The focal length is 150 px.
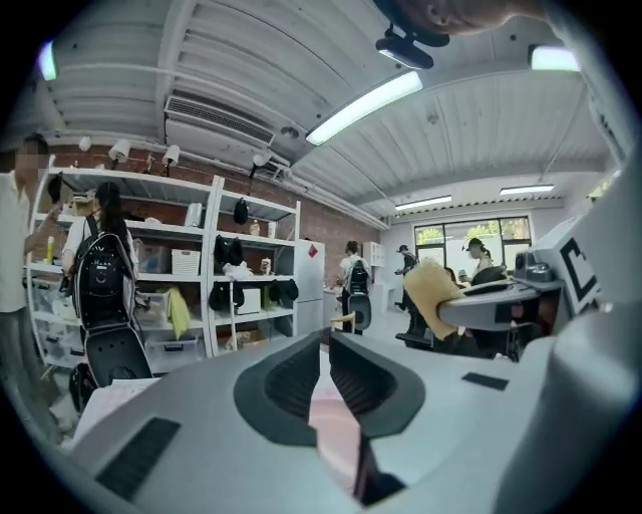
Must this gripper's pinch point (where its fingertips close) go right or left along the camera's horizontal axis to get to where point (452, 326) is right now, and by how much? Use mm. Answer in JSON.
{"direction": "right", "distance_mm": 140}

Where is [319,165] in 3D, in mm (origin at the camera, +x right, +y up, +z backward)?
(-14, 1591, -2355)

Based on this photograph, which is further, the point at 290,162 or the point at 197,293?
the point at 290,162

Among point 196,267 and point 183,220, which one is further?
point 183,220

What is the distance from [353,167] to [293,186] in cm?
104.8

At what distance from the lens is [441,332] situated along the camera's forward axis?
14.2cm

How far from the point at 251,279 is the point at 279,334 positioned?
39.02 inches

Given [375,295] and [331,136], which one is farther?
[375,295]

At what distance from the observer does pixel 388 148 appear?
180.8 cm

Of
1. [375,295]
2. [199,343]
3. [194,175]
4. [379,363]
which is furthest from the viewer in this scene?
[375,295]

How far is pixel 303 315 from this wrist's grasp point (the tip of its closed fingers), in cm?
201.3

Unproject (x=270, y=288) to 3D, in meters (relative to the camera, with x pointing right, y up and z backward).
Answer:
(-0.554, -0.341, -1.616)

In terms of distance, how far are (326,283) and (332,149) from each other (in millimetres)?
2431

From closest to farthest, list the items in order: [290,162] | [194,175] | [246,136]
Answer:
[246,136] → [194,175] → [290,162]

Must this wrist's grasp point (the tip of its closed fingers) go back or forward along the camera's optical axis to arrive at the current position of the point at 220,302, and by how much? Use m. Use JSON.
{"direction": "forward", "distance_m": 1.113}

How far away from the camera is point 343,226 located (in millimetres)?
3611

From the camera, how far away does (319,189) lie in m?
2.515

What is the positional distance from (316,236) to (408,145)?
7.279 ft

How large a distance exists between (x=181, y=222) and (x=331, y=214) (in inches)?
109.38

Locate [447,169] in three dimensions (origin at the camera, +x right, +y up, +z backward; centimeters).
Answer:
(221.8, 154.7, -194.2)

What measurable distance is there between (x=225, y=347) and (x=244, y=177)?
2.331 meters

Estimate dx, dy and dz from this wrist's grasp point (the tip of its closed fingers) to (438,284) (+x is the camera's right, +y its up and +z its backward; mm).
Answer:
(126, 23, -34)

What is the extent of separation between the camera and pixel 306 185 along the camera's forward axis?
234.0 cm

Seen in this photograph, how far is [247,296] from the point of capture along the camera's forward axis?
1.473 meters

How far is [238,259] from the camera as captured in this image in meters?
1.354

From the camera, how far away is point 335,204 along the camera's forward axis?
123.52 inches

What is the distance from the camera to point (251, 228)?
157.8 centimetres
